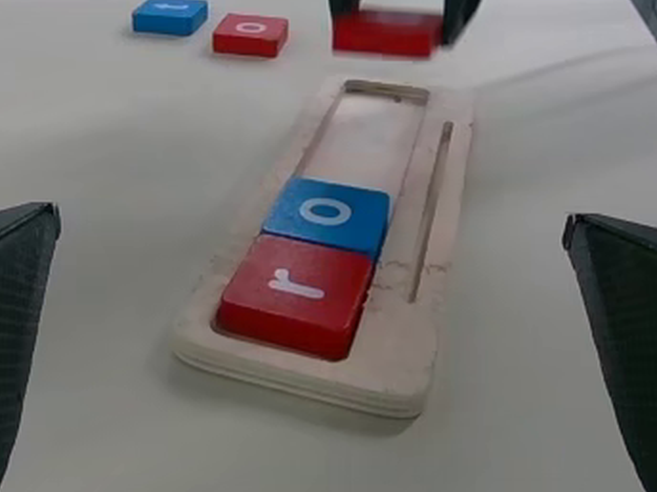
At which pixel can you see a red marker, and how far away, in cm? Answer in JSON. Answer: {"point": null, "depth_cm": null}
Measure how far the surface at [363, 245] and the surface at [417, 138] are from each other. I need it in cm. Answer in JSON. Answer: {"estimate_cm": 7.8}
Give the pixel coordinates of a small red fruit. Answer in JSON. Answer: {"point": null}
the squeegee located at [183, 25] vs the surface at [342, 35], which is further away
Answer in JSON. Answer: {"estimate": null}
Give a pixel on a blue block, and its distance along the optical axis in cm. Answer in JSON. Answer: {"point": [169, 12], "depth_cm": 32.4}
